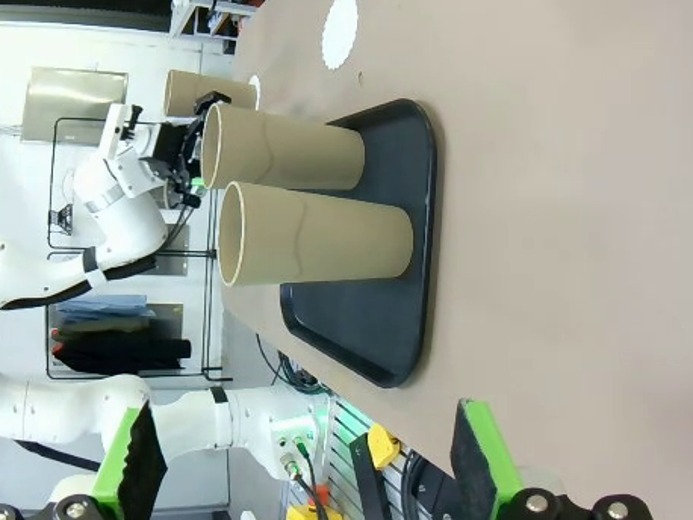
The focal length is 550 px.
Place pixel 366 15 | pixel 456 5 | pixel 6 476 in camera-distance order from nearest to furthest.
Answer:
pixel 456 5 → pixel 366 15 → pixel 6 476

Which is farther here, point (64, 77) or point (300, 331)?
point (64, 77)

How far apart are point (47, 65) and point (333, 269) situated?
13.986 ft

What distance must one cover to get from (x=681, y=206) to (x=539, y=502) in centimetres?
22.0

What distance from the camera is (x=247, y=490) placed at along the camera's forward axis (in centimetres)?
430.4

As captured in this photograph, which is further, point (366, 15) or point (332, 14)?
point (332, 14)

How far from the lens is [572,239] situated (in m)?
0.325

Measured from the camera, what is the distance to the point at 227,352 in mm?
4181

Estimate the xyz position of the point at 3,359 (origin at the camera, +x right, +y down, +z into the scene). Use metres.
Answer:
(-2.634, 0.775, 3.624)

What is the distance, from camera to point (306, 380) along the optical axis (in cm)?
98.7

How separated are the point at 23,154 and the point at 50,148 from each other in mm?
225

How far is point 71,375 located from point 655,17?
4244 millimetres

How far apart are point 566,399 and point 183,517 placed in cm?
530.0

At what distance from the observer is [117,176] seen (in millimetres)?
702

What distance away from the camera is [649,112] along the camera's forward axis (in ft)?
0.888

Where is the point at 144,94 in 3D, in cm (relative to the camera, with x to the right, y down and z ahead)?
(-157.1, -131.4, 399.0)

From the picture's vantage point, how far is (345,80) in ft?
2.023

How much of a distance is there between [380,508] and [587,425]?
54.9 centimetres

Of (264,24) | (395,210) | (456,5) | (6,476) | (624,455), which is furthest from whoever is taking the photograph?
(6,476)

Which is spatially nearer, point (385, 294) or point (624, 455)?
point (624, 455)

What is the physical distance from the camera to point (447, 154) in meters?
0.444

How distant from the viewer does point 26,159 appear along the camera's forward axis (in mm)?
3659

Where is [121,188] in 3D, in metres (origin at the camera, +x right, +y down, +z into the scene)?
(-0.313, -0.102, 0.720)
